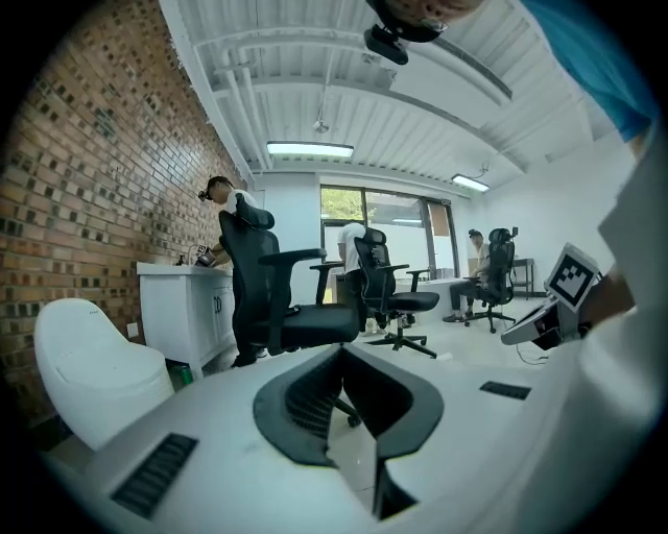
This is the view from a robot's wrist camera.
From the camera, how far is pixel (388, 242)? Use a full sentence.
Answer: Relative to the camera, pixel (388, 242) sits at a depth of 10.9 feet.
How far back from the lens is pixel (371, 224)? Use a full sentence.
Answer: The distance between the camera and pixel (371, 224) comes out to 10.8 feet.
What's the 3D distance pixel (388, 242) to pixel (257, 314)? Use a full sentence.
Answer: The vector from pixel (388, 242) to pixel (257, 314) has a length of 10.3 feet.
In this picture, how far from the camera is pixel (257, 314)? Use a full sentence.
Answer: The camera is separated from pixel (257, 314) by 2.2 feet.
